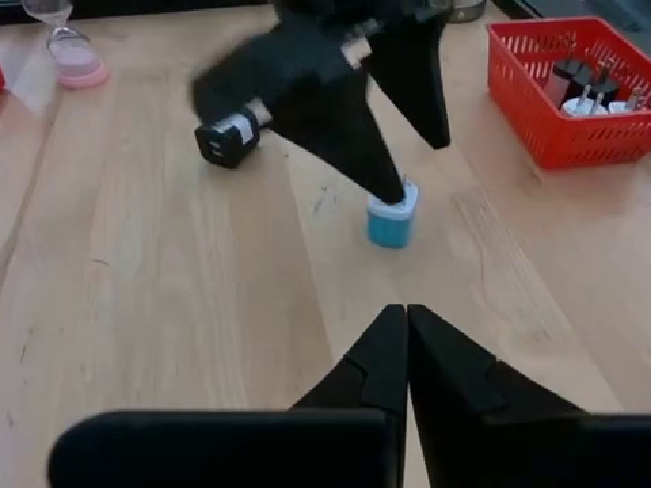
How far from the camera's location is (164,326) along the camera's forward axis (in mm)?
260

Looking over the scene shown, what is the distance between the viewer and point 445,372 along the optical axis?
0.221ft

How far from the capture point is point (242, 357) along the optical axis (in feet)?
0.803

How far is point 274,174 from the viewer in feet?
1.124

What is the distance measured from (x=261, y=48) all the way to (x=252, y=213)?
0.171 meters

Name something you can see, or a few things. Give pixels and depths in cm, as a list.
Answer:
- small block (391, 221): 27.3 cm

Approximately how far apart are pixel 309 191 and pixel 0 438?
0.734ft

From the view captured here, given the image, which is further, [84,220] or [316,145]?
[84,220]

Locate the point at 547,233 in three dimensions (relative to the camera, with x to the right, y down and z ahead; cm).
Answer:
(15.4, -0.7, 29.1)

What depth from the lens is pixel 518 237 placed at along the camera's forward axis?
291 mm

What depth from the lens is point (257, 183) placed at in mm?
336

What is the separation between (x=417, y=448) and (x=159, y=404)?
0.132 m

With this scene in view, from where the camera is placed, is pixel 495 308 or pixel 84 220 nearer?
pixel 495 308

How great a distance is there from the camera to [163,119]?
39.6 cm

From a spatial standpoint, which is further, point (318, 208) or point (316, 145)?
point (318, 208)

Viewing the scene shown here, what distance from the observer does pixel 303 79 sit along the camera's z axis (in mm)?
159

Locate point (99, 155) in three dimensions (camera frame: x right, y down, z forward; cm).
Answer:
(-18.0, -7.1, 36.6)

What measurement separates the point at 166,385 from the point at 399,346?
19.4cm
